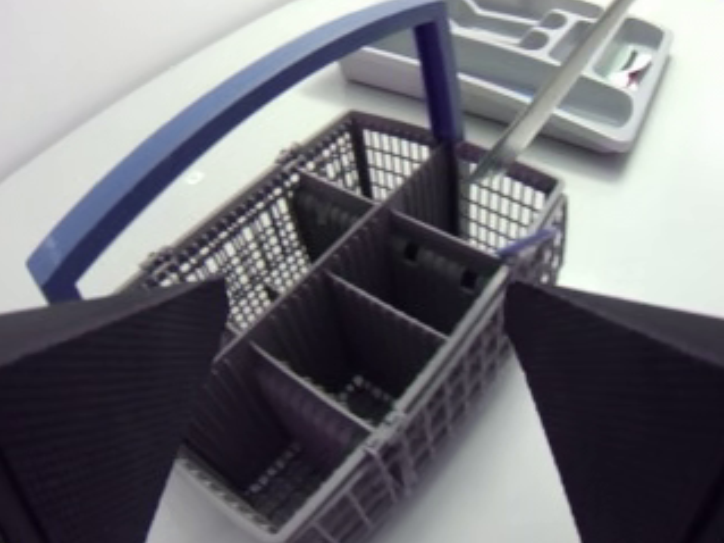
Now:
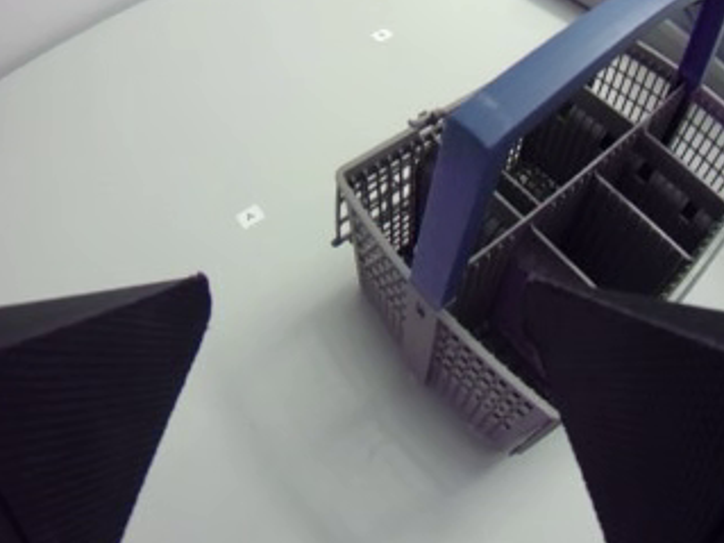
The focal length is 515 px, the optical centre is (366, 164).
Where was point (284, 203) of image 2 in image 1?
hidden
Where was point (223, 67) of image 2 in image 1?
hidden
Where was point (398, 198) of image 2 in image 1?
hidden
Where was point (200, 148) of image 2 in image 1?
hidden
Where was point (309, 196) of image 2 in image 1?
hidden
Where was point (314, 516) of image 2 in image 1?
out of view
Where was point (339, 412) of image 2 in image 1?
out of view
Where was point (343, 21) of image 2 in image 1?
hidden
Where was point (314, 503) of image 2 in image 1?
out of view
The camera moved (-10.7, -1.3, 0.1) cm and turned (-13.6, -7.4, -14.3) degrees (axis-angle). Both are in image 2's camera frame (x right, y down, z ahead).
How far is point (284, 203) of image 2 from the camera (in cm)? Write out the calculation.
Match in image 1: hidden, so can't triangulate
Depth by eye: about 37.6 cm
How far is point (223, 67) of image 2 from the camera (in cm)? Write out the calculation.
Match in image 1: hidden, so can't triangulate
Depth by eye: about 48.3 cm
